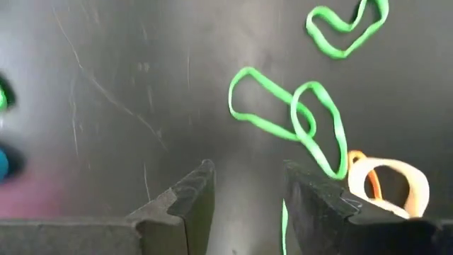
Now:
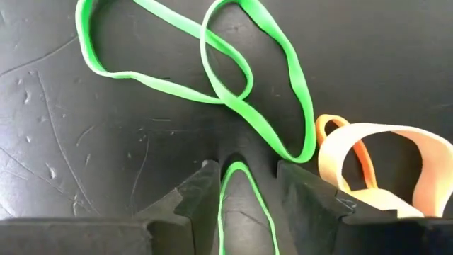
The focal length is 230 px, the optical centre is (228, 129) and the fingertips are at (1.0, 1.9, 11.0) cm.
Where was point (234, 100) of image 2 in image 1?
[305, 137]
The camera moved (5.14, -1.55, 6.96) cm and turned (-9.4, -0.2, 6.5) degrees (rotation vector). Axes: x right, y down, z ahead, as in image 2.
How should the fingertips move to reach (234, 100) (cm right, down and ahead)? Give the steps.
Match in image 1: (305, 137)
Lens distortion: small
With the camera's turn undone = (305, 137) rotated by (9.4, 0.2, -6.5) degrees = (305, 90)
Parallax in x = 305 − 234 = 71 px
Pixels from centre = 305 − 228 = 77 px
Depth = (focal length × move right − pixels from centre × move ahead) / parallax = (230 × 5.14 − 77 × 6.96) / 71 = (1182.2 − 535.92) / 71 = 646.28 / 71 = 9.1 cm
Right of the camera = (x − centre x) × depth / focal length = (234 − 228) × 9.1 / 230 = 0.2 cm
Down from the camera = (y − centre y) × depth / focal length = (100 − 129) × 9.1 / 230 = -1.1 cm
Offset = (right, down, depth) − fingertips = (0.2, -1.1, 9.1) − (1.0, 1.9, 11.0) = (-0.8, -3.0, -1.9) cm
If I closed now, would that point be between the fingertips? no
